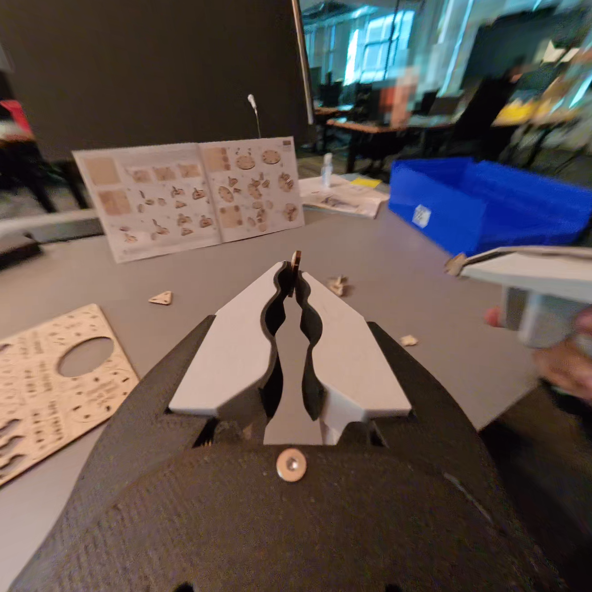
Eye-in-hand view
Would the surface at (100, 126) be more than 77 centimetres from the camera in this shot? Return a boolean.
false

Please report the distance between the lens and the surface at (4, 137). A rough figure will do.
about 114 centimetres

whats closer to the camera the surface at (466, 154) or the open instruction booklet located at (192, 198)
the open instruction booklet located at (192, 198)

What's the straight distance from the grey table located at (384, 256) over to the surface at (486, 334)? A rough figure will do.
about 20 centimetres

Compute the norm of the vector from the surface at (4, 137) to the surface at (488, 282). A rough figure will do.
about 194 centimetres

